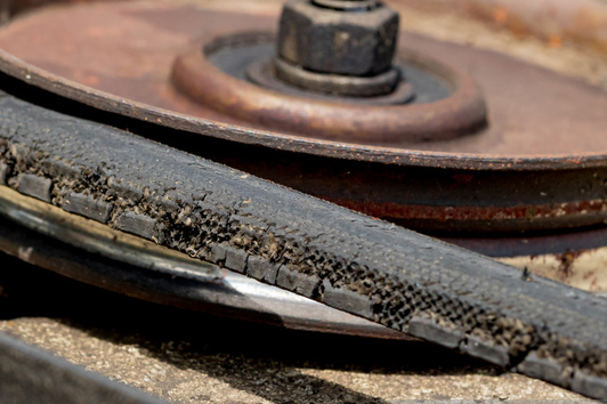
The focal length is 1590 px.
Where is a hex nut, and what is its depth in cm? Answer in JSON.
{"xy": [338, 38], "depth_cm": 21.7}
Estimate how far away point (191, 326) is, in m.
0.198
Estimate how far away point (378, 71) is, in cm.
21.9
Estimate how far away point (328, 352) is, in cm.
19.7
